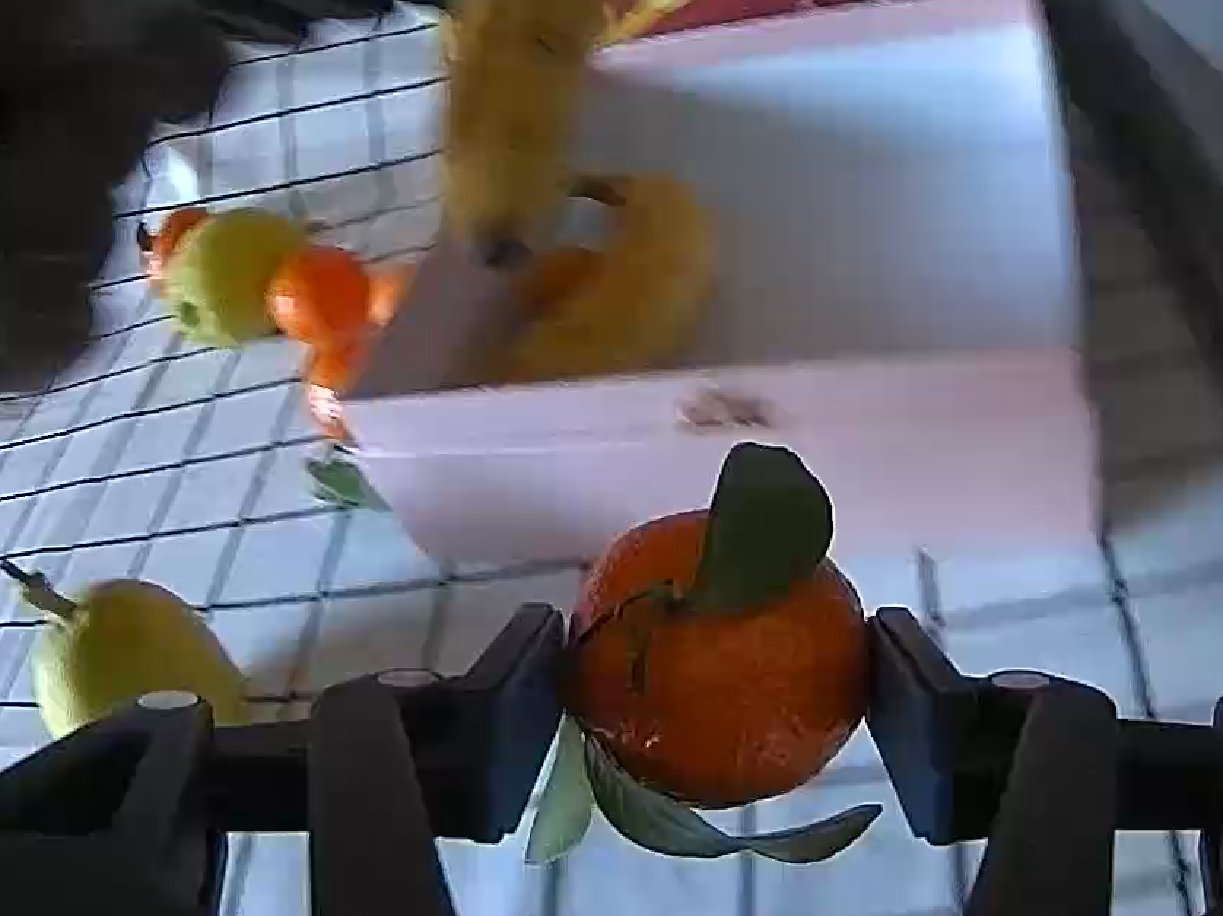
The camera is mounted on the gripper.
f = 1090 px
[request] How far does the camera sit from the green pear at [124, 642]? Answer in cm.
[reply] I'd say 25.8 centimetres.
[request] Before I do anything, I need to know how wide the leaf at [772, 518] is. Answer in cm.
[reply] Just about 1.3 centimetres.
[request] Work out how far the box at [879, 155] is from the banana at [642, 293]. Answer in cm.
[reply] It comes to 12.2 centimetres.
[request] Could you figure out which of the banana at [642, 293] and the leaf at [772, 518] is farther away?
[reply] That's the banana.
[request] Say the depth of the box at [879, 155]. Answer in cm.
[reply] Around 41.0 centimetres.
